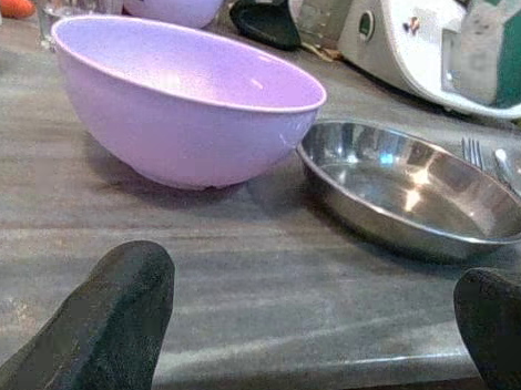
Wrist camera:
- In the real world, how wide is the lilac bowl at (198, 109)?
- 11.4 centimetres
